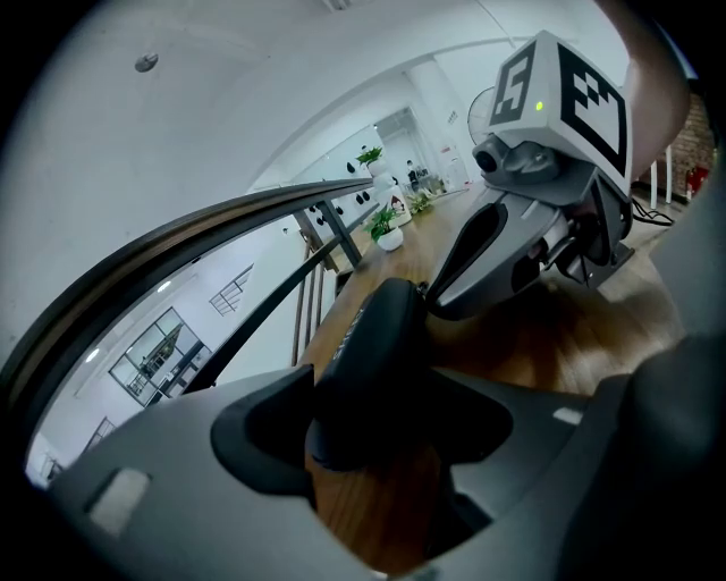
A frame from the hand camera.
The camera sees the case located at (x=379, y=340) at a depth of 0.1 m.
The distance between the lens and the point at (x=270, y=251) is 2.0 m.
As the crow flies, the point at (x=429, y=134) to the case located at (x=379, y=340) is 4.0 m.
Comparing the point at (x=322, y=129) with the point at (x=233, y=217), the object at greater depth is the point at (x=322, y=129).
